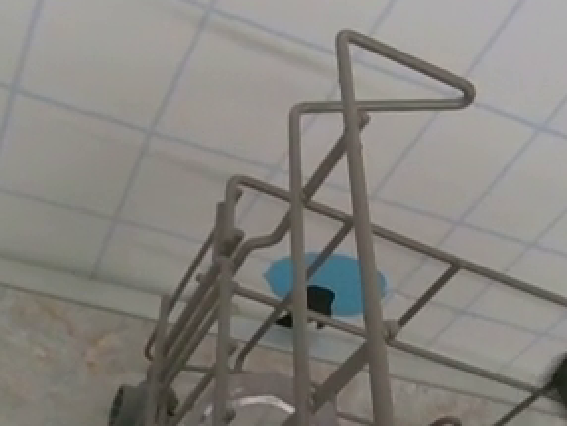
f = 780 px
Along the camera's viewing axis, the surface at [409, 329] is 58.6cm out.
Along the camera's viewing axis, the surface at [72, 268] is 50.7cm out.
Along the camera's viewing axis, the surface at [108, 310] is 47.7cm out.
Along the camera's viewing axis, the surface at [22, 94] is 41.6cm out.
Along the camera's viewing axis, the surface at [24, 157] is 44.4cm out.
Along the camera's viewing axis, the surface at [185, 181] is 46.9cm out.
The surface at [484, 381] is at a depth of 59.3cm.
